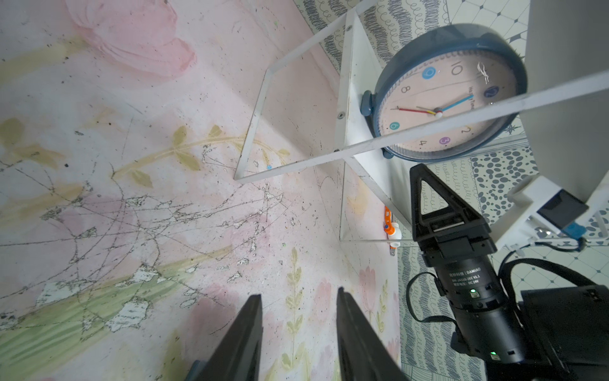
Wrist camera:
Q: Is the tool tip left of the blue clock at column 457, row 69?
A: yes
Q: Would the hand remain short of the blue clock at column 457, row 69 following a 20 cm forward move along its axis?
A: no
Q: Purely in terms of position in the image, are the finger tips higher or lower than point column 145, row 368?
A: higher
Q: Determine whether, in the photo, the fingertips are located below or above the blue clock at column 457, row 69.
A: below
